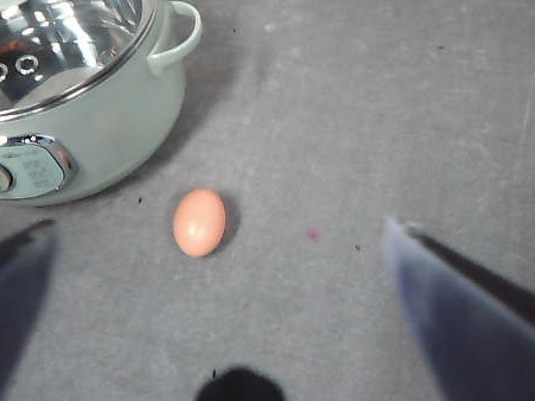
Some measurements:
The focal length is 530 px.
(1) True or false: from the camera, it is false that the egg at 202,214 is right of the lid at 19,24?
Solution: false
(2) In image pixels, stepping by dx = x of the lid at 19,24 minus x of the egg at 202,214 moves you which way, left or right?
Solution: left
